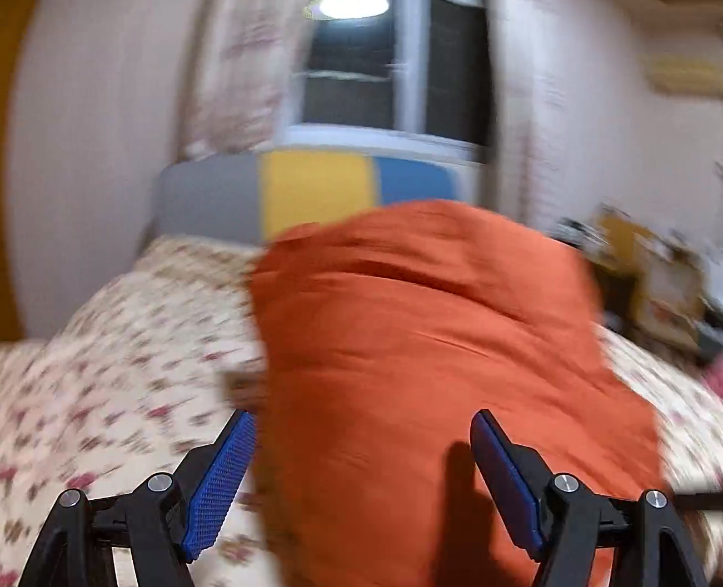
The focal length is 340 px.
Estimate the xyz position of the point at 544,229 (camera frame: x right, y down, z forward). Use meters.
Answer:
(0.906, -0.336, 1.517)

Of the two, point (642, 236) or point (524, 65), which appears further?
point (642, 236)

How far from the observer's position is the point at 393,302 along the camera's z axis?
16.4 cm

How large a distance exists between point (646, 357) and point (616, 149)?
2.036 m

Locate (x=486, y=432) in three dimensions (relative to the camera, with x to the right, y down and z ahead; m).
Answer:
(0.039, 0.042, 0.095)

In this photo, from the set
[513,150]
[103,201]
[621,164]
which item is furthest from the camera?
[621,164]

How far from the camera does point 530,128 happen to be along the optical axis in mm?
1315

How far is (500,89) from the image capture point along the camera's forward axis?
50.92 inches

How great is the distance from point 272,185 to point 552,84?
1463 mm

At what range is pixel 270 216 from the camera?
3.507ft

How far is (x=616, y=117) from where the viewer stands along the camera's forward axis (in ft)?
5.271

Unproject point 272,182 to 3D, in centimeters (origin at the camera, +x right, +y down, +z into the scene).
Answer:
(-29.4, -37.1, 107.4)

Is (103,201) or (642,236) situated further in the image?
(642,236)

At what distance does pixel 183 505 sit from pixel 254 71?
135.6 centimetres

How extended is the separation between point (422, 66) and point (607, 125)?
129.7cm

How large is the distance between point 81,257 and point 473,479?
1.683m

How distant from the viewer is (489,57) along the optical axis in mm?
1486

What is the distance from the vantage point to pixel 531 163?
1359 millimetres

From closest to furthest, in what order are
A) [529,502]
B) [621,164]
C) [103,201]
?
[529,502] → [103,201] → [621,164]

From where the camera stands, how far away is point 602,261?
1.508 m

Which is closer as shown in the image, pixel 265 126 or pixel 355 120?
pixel 265 126

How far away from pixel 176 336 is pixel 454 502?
1.610 feet

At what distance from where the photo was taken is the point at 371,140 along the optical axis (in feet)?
4.839
